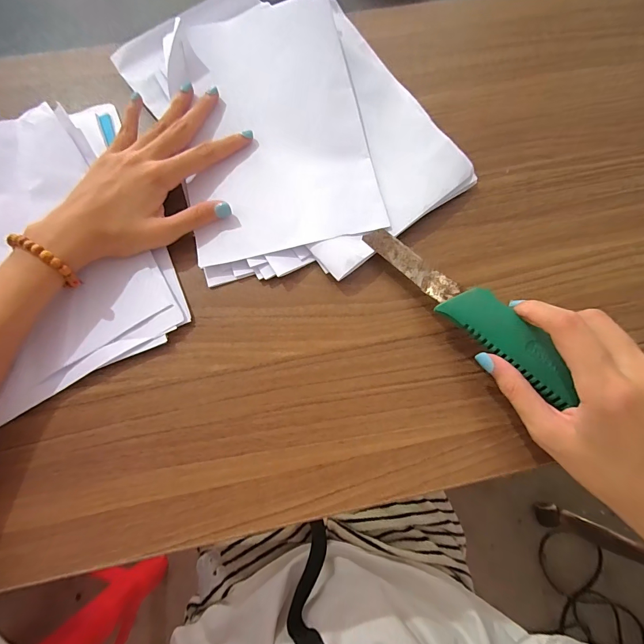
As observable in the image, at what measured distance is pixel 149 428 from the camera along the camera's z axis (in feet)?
0.755

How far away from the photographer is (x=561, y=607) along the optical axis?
85.2 centimetres

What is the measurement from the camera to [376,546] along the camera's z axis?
399mm

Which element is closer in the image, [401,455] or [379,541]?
[401,455]

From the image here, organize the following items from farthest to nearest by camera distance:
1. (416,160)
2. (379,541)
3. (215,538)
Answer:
(379,541)
(416,160)
(215,538)

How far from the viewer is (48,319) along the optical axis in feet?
0.764

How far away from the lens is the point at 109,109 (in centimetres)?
29.1

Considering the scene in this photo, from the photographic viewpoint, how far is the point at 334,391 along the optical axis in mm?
240

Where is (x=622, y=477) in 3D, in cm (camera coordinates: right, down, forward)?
(14.8, 7.6, 17.2)

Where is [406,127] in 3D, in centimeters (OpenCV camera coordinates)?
(6.9, -15.9, 27.7)

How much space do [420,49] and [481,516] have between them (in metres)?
1.016

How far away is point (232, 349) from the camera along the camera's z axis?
0.807 feet

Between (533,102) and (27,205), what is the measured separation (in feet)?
1.435

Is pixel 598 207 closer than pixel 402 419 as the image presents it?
No

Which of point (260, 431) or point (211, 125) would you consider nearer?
point (260, 431)

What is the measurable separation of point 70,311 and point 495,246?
0.321 metres

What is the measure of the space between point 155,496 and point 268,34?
1.210 ft

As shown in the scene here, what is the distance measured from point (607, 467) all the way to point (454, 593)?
291mm

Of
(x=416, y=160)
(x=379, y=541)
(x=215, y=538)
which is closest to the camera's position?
(x=215, y=538)

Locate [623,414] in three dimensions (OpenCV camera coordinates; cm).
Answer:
(14.3, 4.4, 16.5)

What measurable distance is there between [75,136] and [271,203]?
0.172 metres

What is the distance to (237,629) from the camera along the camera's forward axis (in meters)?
0.346

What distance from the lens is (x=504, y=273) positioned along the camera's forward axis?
0.873 feet
